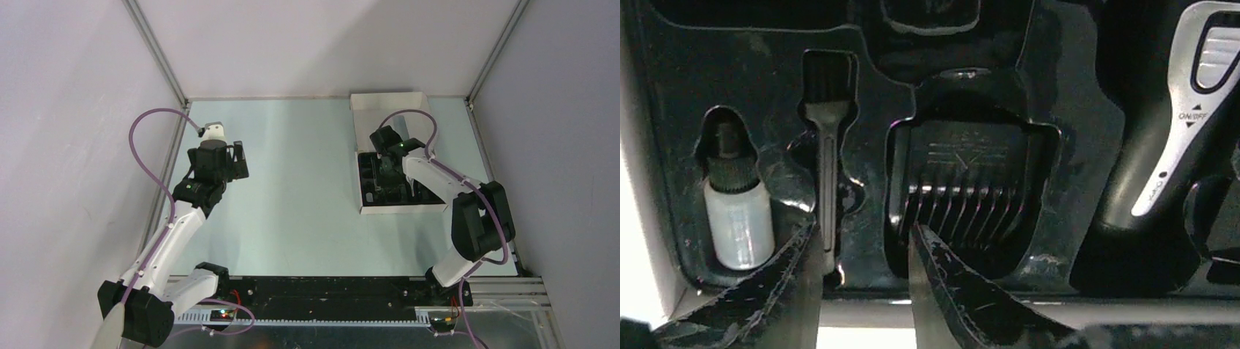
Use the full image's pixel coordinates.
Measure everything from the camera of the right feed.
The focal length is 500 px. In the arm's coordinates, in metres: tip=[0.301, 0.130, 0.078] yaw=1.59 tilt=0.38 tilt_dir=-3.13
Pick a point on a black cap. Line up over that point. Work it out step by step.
Black cap: pixel (733, 173)
Going straight down, the gripper lands at: (865, 207)
Gap right in the image ≈ -0.042 m
Gap up in the image ≈ 0.014 m
Image right, in the arm's axes = (cos(yaw), sin(yaw)) = (cos(1.59), sin(1.59)) = (-0.019, 1.000)
Image up, in the arm's axes = (-sin(yaw), cos(yaw)) = (-1.000, -0.019)
Move = gap right × image right + gap up × image up = -0.042 × (-0.019, 1.000) + 0.014 × (-1.000, -0.019) = (-0.013, -0.042) m
New position = tip + move = (0.301, 0.130) + (-0.013, -0.042) = (0.288, 0.088) m
Length of the move = √((-0.013)² + (-0.042)²) = 0.044 m
Lined up before the move (within 0.02 m)? 0.044 ≥ 0.02, so no
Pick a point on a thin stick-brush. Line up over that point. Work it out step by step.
Thin stick-brush: pixel (826, 112)
Going straight down, the gripper lands at: (865, 207)
Gap right in the image ≈ -0.011 m
Gap up in the image ≈ 0.033 m
Image right, in the arm's axes = (cos(yaw), sin(yaw)) = (cos(1.59), sin(1.59)) = (-0.019, 1.000)
Image up, in the arm's axes = (-sin(yaw), cos(yaw)) = (-1.000, -0.019)
Move = gap right × image right + gap up × image up = -0.011 × (-0.019, 1.000) + 0.033 × (-1.000, -0.019) = (-0.033, -0.012) m
New position = tip + move = (0.301, 0.130) + (-0.033, -0.012) = (0.268, 0.118) m
Length of the move = √((-0.033)² + (-0.012)²) = 0.035 m
Lined up before the move (within 0.02 m)? 0.035 ≥ 0.02, so no
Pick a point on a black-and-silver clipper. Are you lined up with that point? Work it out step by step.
Black-and-silver clipper: pixel (1183, 118)
Going straight down, the gripper lands at: (865, 207)
Gap right in the image ≈ 0.096 m
Gap up in the image ≈ 0.031 m
Image right, in the arm's axes = (cos(yaw), sin(yaw)) = (cos(1.59), sin(1.59)) = (-0.019, 1.000)
Image up, in the arm's axes = (-sin(yaw), cos(yaw)) = (-1.000, -0.019)
Move = gap right × image right + gap up × image up = 0.096 × (-0.019, 1.000) + 0.031 × (-1.000, -0.019) = (-0.033, 0.095) m
New position = tip + move = (0.301, 0.130) + (-0.033, 0.095) = (0.268, 0.225) m
Length of the move = √((-0.033)² + 0.095²) = 0.101 m
Lined up (within 0.02 m)? 0.101 ≥ 0.02, so no
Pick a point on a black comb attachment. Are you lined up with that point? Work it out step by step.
Black comb attachment: pixel (969, 194)
Going straight down, the gripper lands at: (865, 207)
Gap right in the image ≈ 0.034 m
Gap up in the image ≈ 0.001 m
Image right, in the arm's axes = (cos(yaw), sin(yaw)) = (cos(1.59), sin(1.59)) = (-0.019, 1.000)
Image up, in the arm's axes = (-sin(yaw), cos(yaw)) = (-1.000, -0.019)
Move = gap right × image right + gap up × image up = 0.034 × (-0.019, 1.000) + 0.001 × (-1.000, -0.019) = (-0.002, 0.034) m
New position = tip + move = (0.301, 0.130) + (-0.002, 0.034) = (0.299, 0.164) m
Length of the move = √((-0.002)² + 0.034²) = 0.034 m
Lined up (within 0.02 m)? 0.034 ≥ 0.02, so no
